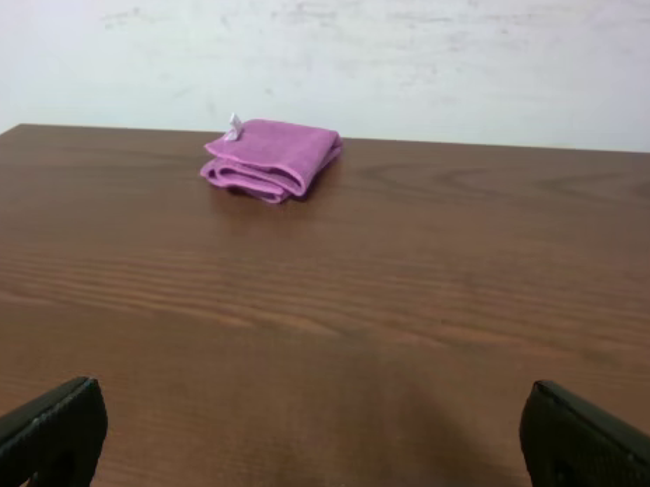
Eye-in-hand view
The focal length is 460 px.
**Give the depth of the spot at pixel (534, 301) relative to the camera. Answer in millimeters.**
About 352 millimeters.

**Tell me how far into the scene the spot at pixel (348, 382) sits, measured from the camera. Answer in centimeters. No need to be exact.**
About 29 centimeters.

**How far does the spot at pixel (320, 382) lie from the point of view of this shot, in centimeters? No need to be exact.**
About 29 centimeters.

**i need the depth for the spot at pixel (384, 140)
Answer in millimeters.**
About 606 millimeters.

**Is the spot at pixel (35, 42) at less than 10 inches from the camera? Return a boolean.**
False

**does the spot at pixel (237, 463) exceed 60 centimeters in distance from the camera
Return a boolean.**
False

